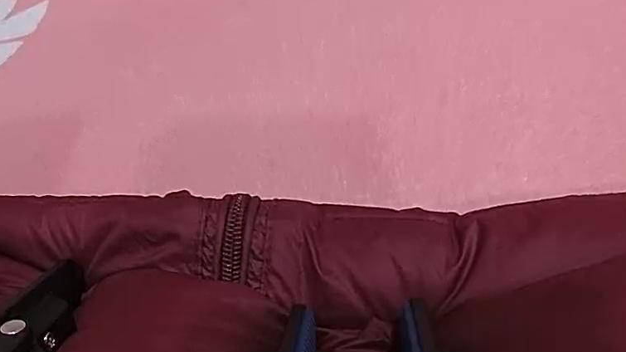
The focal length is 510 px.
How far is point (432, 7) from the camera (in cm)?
23.2
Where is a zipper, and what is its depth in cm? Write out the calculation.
Pixel: (239, 218)
Opposite edges: (229, 282), (243, 193)
Size in pixels = √((243 - 229)² + (282 - 193)²) = 90 px
True size ≈ 2.6 cm
Distance from the camera = focal length × true size / size in pixels = 510 × 2.6 / 90 = 14.7 cm
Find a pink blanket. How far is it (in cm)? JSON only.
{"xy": [377, 20], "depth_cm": 23.2}
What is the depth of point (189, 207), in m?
0.143
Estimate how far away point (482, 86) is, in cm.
19.6
